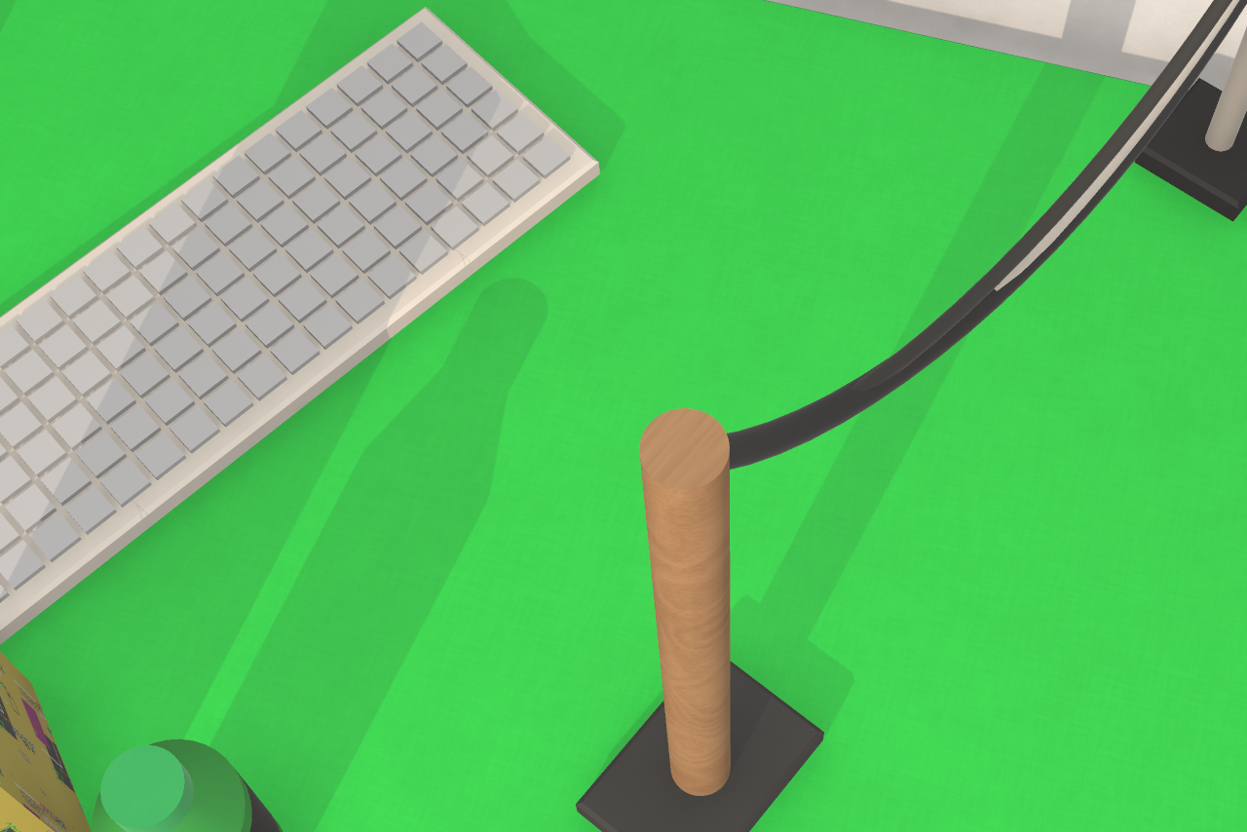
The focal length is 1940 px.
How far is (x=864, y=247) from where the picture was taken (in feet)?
2.985

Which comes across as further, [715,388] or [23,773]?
[715,388]

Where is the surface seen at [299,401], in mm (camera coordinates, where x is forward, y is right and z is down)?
(879, -147, -6)

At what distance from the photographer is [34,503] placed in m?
0.853

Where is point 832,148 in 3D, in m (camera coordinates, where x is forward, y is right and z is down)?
(0.936, 0.101, -0.129)

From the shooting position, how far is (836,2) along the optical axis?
1000 mm

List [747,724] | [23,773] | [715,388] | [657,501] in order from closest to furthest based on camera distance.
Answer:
[657,501]
[23,773]
[747,724]
[715,388]

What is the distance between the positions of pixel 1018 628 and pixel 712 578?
0.934 feet

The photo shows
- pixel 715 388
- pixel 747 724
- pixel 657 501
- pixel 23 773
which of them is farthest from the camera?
pixel 715 388

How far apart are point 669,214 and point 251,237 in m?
0.197

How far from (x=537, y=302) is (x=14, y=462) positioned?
245 mm

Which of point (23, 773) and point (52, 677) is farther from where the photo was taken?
point (52, 677)

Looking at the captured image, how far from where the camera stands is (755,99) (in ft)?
3.120

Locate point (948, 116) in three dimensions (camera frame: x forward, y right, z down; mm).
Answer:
(941, 157, -145)

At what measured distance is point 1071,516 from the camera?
0.844 meters

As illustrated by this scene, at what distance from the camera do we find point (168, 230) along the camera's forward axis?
913 millimetres

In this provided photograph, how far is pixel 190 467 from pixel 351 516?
2.93 inches

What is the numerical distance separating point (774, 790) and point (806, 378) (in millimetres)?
196

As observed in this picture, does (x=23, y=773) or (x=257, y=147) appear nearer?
(x=23, y=773)

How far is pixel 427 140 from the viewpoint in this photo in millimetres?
933

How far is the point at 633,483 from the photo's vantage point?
2.826ft

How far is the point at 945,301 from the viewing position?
89.5cm

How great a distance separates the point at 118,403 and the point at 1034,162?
1.449ft
